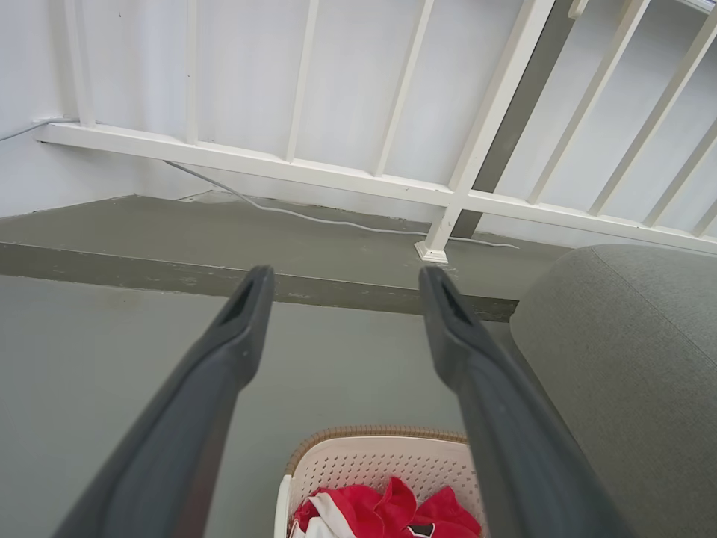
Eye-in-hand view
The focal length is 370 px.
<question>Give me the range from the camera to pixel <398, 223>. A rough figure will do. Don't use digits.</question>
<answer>One hundred seven centimetres</answer>
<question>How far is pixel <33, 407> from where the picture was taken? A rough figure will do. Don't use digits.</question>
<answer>Forty-seven centimetres</answer>
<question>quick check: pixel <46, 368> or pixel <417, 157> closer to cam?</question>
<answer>Pixel <46, 368></answer>
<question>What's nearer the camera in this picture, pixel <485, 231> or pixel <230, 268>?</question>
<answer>Pixel <230, 268></answer>
